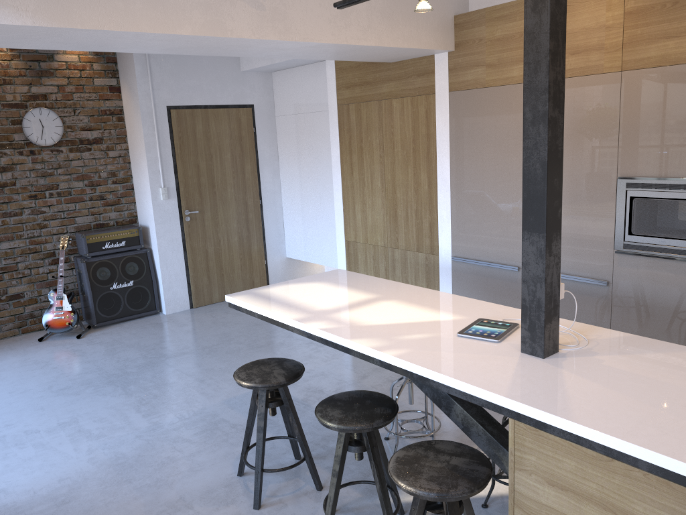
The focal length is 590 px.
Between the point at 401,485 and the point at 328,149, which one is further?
the point at 328,149

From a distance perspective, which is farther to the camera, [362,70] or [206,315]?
[206,315]

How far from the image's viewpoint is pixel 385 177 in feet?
15.5

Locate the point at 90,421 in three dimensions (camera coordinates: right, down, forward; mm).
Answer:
(-1663, 1020, 3916)

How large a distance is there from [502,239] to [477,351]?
181 cm

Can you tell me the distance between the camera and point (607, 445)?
1632 millimetres

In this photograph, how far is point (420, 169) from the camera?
4409 millimetres

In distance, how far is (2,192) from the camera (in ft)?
18.3

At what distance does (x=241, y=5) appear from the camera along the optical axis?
298cm

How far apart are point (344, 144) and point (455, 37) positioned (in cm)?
140

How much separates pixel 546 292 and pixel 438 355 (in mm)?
463

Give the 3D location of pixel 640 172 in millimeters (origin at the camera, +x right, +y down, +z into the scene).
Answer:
(1585, -503, 3161)

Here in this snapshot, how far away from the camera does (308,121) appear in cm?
629

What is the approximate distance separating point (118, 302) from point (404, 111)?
3511mm

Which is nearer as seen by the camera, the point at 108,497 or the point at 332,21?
the point at 108,497

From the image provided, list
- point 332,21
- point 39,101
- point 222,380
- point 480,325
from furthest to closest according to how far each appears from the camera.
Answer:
point 39,101
point 222,380
point 332,21
point 480,325

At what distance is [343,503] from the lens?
9.49 ft

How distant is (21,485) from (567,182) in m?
3.50

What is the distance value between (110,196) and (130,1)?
3872mm

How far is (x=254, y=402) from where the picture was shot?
9.91 ft

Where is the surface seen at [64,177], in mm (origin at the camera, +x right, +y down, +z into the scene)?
(-2762, -885, 5895)

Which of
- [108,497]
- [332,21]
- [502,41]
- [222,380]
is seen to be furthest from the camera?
[222,380]

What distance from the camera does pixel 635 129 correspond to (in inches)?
124
